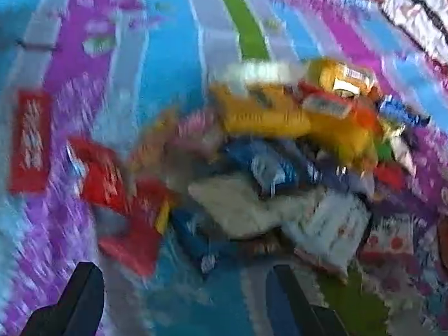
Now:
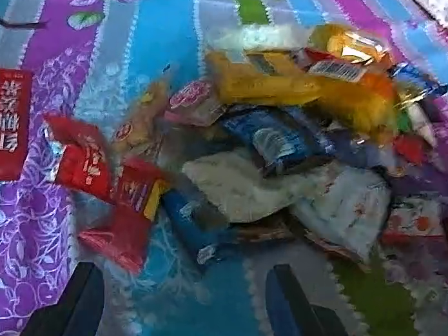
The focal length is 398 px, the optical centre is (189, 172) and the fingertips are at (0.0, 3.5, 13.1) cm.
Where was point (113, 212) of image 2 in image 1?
[129, 225]
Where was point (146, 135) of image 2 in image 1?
[157, 158]
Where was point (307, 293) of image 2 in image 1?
[306, 295]
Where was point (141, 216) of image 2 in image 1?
[153, 229]
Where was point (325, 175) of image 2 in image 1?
[312, 199]
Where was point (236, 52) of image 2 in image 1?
[237, 85]
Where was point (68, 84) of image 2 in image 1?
[86, 108]
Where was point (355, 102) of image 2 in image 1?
[341, 135]
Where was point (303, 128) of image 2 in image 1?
[294, 157]
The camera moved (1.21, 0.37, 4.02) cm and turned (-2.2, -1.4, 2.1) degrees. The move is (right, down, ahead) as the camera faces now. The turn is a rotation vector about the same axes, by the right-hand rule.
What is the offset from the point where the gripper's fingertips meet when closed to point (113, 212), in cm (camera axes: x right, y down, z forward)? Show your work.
In image 1: (129, 225)
Lens distortion: small
Without the rotation = (129, 225) rotated by (2.2, 1.4, -2.1) degrees = (141, 211)
Disparity in x = 141 − 113 = 28 px
Pixels from centre = 141 − 189 = -48 px
Depth = (focal length × move right − pixels from centre × move ahead) ÷ disparity = (398 × 1.21 − (-48) × 4.02) ÷ 28 = (481.58 − (-192.96)) ÷ 28 = 674.54 ÷ 28 = 24.1 cm
Right of the camera = (x − centre x) × depth ÷ focal length = (113 − 189) × 24.1 ÷ 398 = -4.6 cm
Down from the camera = (y − centre y) × depth ÷ focal length = (212 − 172) × 24.1 ÷ 398 = 2.4 cm
From the fingertips = (right, down, depth) − fingertips = (-4.6, 2.4, 24.1) − (0.0, 3.5, 13.1) = (-4.6, -1.1, 11.0) cm
Would the fingertips close on that exact spot? no
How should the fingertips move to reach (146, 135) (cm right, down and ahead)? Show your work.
In image 1: (157, 158)
Lens distortion: small
Without the rotation = (157, 158) rotated by (2.2, 1.4, -2.1) degrees = (166, 144)
Disparity in x = 166 − 146 = 20 px
Pixels from centre = 166 − 189 = -23 px
Depth = (focal length × move right − pixels from centre × move ahead) ÷ disparity = (398 × 1.21 − (-23) × 4.02) ÷ 20 = (481.58 − (-92.46)) ÷ 20 = 574.04 ÷ 20 = 28.7 cm
Right of the camera = (x − centre x) × depth ÷ focal length = (146 − 189) × 28.7 ÷ 398 = -3.1 cm
Down from the camera = (y − centre y) × depth ÷ focal length = (135 − 172) × 28.7 ÷ 398 = -2.7 cm
From the fingertips = (right, down, depth) − fingertips = (-3.1, -2.7, 28.7) − (0.0, 3.5, 13.1) = (-3.1, -6.2, 15.6) cm
Would the fingertips close on that exact spot? no
